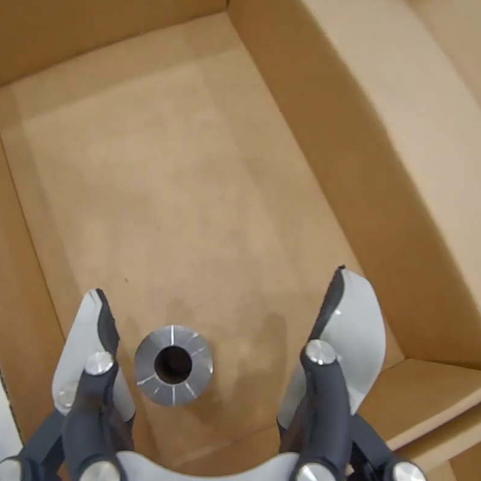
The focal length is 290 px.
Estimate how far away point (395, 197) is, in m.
0.15
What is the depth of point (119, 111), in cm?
21.0
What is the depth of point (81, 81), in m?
0.21
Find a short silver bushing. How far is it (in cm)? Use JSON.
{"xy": [173, 359], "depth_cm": 14.1}
